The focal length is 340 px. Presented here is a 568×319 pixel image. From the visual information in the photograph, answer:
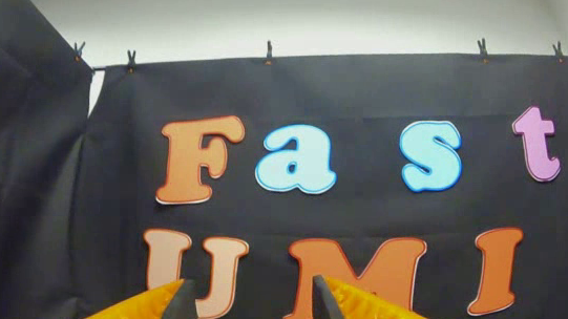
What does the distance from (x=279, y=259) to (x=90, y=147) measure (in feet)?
2.473

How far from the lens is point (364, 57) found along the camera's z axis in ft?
3.713

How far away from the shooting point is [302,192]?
921mm

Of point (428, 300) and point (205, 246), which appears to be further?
point (205, 246)

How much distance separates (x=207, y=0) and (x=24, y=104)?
1.693m

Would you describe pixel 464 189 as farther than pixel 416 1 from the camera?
No

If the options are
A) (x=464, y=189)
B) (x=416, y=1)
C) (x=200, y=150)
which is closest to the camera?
(x=464, y=189)

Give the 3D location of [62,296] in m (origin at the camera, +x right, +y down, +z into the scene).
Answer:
(-0.654, 0.518, 0.785)

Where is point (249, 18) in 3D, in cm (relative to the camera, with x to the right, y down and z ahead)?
(-21.4, -103.0, 196.4)

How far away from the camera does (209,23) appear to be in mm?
1987

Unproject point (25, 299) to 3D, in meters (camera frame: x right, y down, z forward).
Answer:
(-0.713, 0.507, 0.667)

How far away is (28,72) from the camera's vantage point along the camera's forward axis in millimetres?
802

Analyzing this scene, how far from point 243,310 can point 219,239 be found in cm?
23.3

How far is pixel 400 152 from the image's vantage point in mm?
938

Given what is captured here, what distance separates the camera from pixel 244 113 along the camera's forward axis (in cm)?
107.2

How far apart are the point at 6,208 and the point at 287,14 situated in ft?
6.351

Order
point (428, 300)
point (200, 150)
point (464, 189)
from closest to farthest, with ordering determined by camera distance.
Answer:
point (428, 300), point (464, 189), point (200, 150)

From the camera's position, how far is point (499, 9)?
1853 millimetres

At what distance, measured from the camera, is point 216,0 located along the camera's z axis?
6.685ft

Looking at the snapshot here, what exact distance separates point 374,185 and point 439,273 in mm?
337

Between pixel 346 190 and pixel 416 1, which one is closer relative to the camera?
pixel 346 190

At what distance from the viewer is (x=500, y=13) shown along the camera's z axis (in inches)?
72.42

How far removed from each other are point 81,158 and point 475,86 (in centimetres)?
140.4
